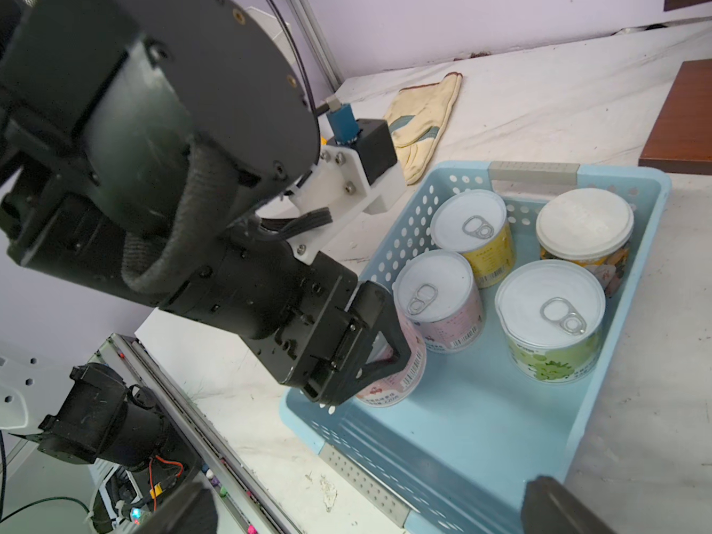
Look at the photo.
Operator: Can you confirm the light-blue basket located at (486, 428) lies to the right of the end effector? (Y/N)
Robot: Y
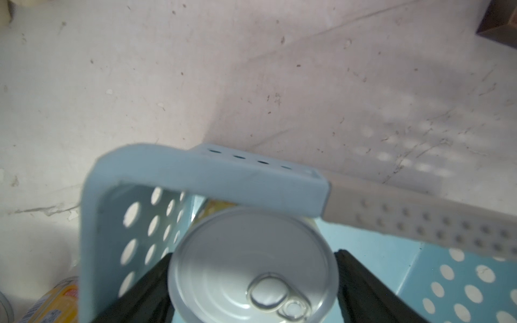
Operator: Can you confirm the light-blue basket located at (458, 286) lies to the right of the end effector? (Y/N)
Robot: Y
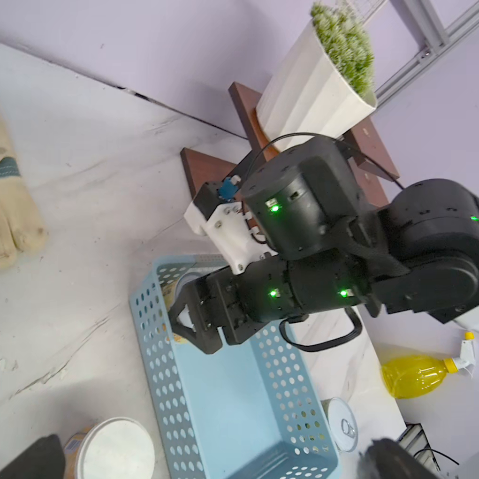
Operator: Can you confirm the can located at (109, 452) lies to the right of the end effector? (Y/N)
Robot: N
